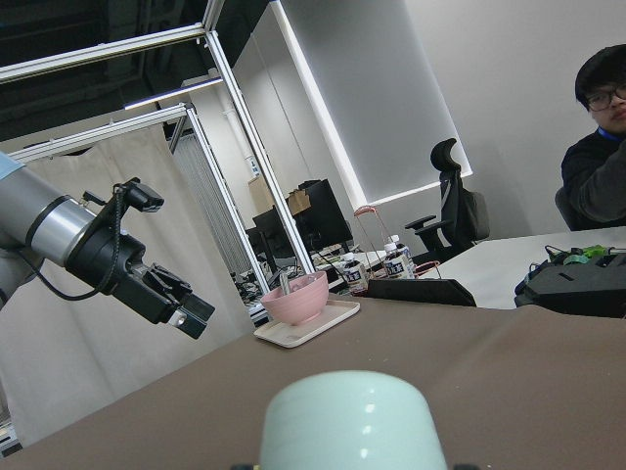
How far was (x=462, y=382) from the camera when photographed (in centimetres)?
59.1

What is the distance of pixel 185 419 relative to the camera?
2.852 feet

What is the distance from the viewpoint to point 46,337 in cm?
168.5

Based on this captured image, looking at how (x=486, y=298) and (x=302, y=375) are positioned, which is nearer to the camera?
(x=302, y=375)

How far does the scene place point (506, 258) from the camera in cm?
139.4

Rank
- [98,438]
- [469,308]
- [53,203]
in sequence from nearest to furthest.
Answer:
1. [53,203]
2. [469,308]
3. [98,438]

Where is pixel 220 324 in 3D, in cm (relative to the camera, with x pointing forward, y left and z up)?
(191.1, 39.5, -38.5)

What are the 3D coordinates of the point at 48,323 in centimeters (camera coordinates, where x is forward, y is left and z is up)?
(169.4, 99.7, -33.8)

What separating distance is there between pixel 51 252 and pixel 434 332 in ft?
1.97

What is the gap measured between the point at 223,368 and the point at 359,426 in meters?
1.05

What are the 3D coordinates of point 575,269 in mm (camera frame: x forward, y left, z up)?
(747, -432, -60)

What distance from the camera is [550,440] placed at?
16.72 inches

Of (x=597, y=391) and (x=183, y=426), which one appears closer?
(x=597, y=391)

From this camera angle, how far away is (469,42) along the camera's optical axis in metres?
2.82

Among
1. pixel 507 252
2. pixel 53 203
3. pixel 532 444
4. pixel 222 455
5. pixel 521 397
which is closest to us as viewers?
pixel 532 444

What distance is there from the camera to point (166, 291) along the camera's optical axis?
0.55m

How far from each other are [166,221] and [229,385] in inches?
43.29

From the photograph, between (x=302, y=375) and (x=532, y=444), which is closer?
(x=532, y=444)

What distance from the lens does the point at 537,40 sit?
2.45 m

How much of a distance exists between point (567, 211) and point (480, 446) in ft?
3.82

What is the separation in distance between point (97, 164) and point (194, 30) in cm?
76.9

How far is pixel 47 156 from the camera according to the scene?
1.81 m

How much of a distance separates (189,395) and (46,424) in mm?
1000
